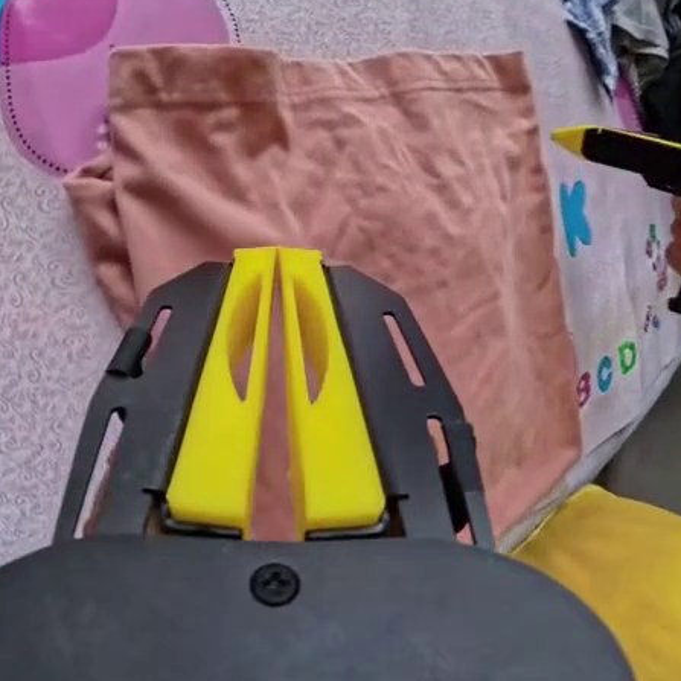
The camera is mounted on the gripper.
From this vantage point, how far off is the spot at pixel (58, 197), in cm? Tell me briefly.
The camera sees the spot at pixel (58, 197) at a depth of 16.4 cm.
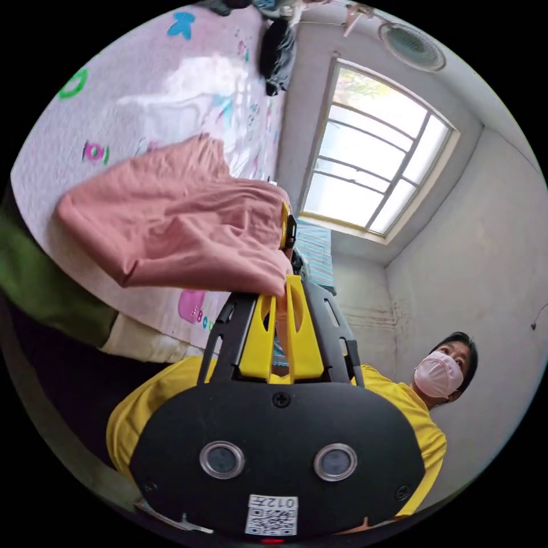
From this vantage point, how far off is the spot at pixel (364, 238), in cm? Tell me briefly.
The camera sees the spot at pixel (364, 238) at a depth of 242.2 cm.
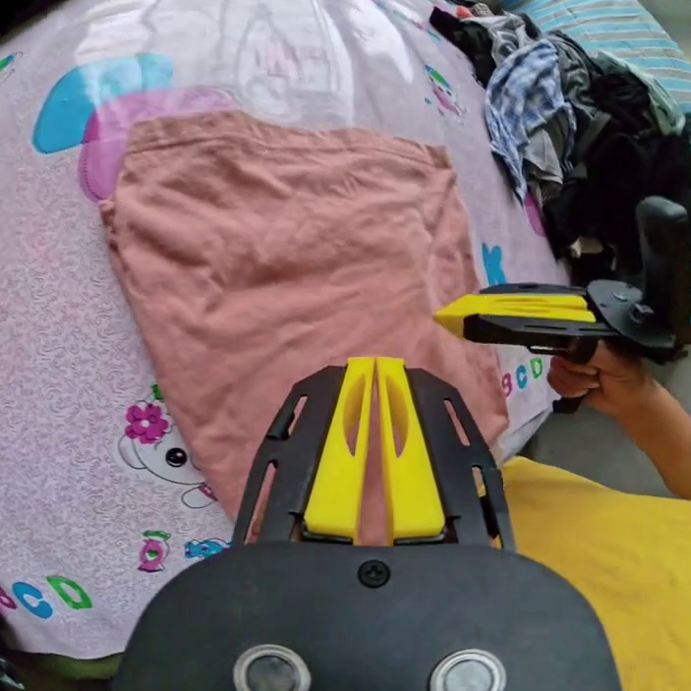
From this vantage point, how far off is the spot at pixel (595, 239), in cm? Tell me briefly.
The camera sees the spot at pixel (595, 239) at a depth of 54.5 cm.
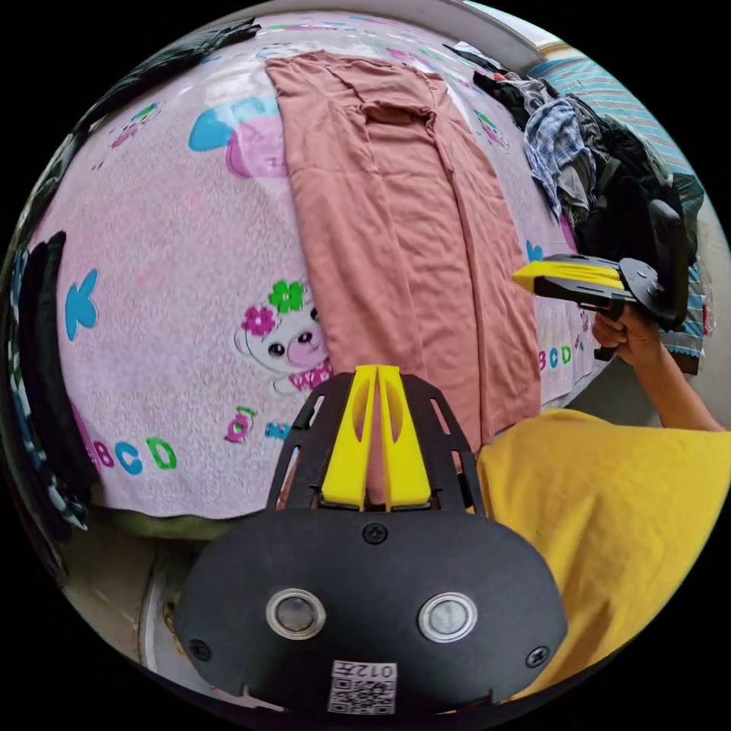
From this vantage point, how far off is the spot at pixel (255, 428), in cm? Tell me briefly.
The camera sees the spot at pixel (255, 428) at a depth of 17.9 cm.
